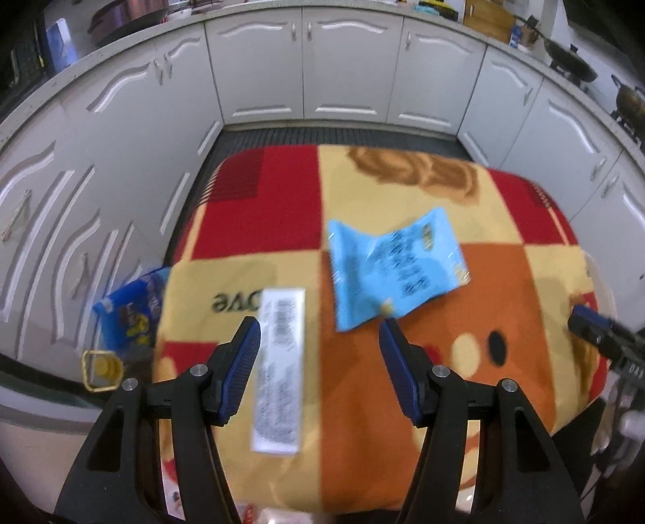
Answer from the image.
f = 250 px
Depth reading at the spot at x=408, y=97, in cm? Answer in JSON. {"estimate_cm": 103.6}
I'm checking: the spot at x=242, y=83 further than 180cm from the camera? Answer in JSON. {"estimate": false}
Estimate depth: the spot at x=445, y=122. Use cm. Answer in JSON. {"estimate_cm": 113.7}
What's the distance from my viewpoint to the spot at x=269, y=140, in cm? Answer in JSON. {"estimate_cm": 116.4}
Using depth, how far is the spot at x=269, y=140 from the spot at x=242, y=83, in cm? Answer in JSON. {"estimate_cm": 35.6}
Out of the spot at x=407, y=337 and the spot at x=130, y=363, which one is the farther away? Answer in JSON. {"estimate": "spot at x=130, y=363"}
